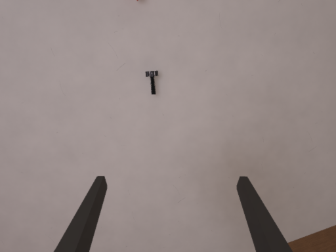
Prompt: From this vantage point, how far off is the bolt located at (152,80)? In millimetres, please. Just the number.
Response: 362

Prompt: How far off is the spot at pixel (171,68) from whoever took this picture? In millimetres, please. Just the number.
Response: 373

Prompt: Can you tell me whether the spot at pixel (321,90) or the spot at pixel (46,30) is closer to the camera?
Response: spot at pixel (46,30)

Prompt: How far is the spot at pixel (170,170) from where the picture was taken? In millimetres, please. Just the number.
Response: 432

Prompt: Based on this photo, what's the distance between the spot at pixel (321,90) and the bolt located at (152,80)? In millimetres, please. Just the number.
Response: 361

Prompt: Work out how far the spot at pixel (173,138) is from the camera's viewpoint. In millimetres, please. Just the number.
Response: 412

